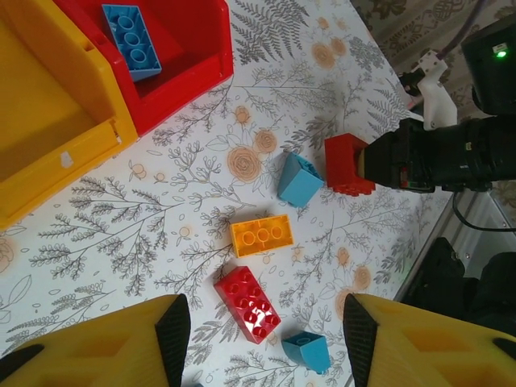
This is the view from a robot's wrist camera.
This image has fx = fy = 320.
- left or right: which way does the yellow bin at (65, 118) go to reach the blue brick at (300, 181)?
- Right
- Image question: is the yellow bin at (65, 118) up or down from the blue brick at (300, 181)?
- Up
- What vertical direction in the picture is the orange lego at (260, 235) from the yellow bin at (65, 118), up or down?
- Down
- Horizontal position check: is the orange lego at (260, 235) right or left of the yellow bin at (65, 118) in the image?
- Right
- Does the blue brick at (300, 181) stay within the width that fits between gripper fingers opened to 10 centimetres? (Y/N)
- Y
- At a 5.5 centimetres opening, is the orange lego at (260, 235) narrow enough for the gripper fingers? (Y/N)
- Y
